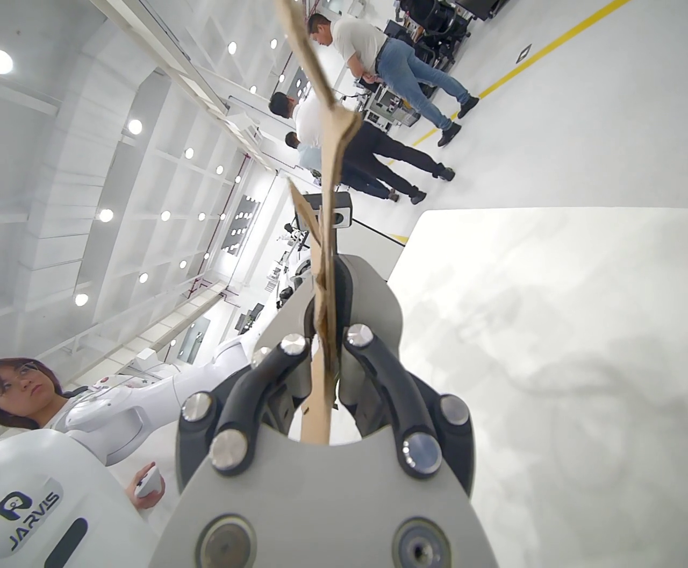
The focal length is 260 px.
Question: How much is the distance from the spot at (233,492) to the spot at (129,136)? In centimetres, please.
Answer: ~468.3 centimetres

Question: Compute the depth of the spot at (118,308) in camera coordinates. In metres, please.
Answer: ~4.598 metres

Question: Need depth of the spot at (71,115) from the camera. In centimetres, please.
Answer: ~245.7 centimetres

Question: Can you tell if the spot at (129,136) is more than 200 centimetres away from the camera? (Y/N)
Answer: Y

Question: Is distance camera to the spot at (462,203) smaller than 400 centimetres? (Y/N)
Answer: Y

